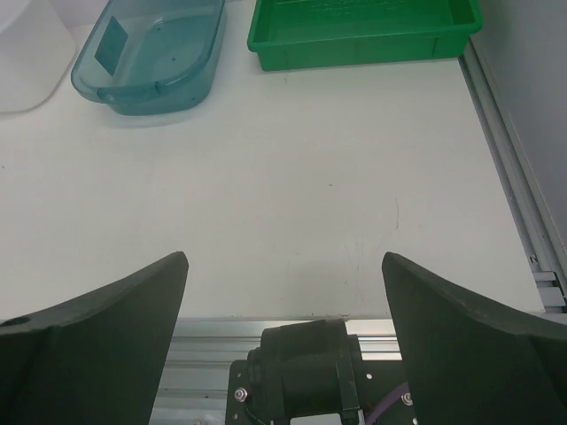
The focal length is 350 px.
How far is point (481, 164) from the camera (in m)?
0.47
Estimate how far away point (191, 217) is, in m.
0.50
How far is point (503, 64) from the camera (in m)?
0.53
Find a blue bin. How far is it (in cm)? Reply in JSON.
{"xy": [146, 62], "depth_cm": 70.7}
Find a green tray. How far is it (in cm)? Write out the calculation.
Position in the image: (373, 37)
Opposite edges: (249, 35), (469, 35)
Span in the image = 469 - 249 = 220 px
Physical span: about 35.7 cm
Distance = focal length * physical span / span in the image = 350 * 35.7 / 220 = 56.8 cm
